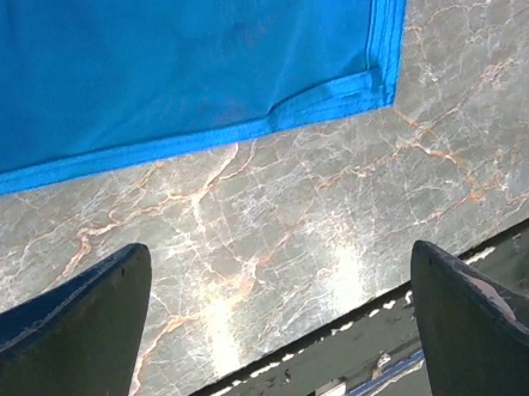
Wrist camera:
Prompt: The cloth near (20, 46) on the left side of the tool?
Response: Yes.

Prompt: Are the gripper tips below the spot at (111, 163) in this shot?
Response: Yes.

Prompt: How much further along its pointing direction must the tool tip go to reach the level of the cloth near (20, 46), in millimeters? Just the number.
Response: 63

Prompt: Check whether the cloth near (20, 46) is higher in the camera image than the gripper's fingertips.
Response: Yes.

